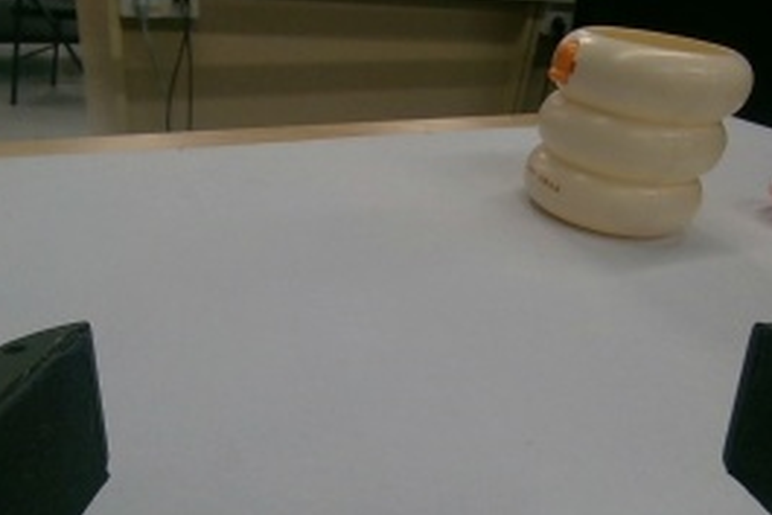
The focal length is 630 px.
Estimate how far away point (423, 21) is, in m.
1.715
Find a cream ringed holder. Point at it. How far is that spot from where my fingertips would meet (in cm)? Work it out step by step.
Where the fingertips would meet: at (402, 345), depth ≈ 11.2 cm
Cream ringed holder: at (639, 129), depth ≈ 32.8 cm
Ahead = object depth − fingertip depth = 32.8 − 11.2 = 21.6 cm
Right of the fingertips ≈ 14.3 cm
Down from the fingertips ≈ -10.9 cm
Straight-line distance = √(ahead² + right² + down²) = √(21.6² + 14.3² + (-10.9)²) = 28.1 cm
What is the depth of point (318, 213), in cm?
35.3
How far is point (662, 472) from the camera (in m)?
0.203
